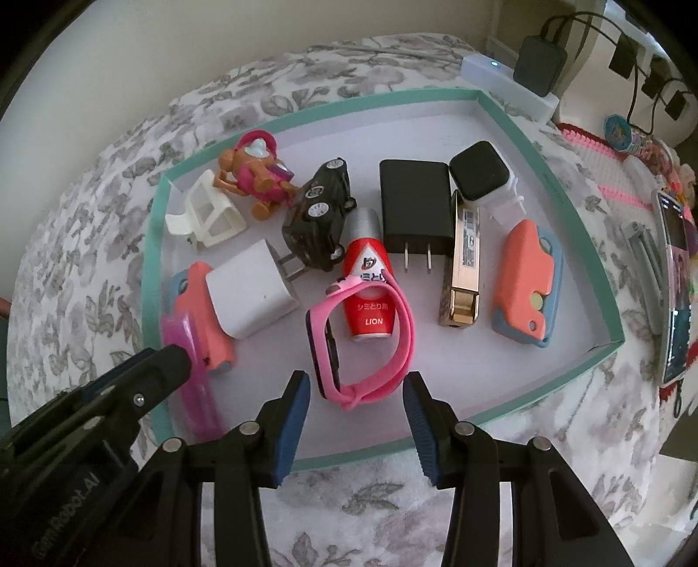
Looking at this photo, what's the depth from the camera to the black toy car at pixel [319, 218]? 11.4 cm
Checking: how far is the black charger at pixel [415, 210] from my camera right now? 13.4 cm
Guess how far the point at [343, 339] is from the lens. 14.9 cm
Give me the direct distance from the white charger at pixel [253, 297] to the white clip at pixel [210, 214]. 7.3 cm
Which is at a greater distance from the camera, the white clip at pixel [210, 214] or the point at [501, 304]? The white clip at pixel [210, 214]
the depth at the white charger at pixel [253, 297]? 13.2 cm
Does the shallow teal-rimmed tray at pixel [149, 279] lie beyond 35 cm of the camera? No
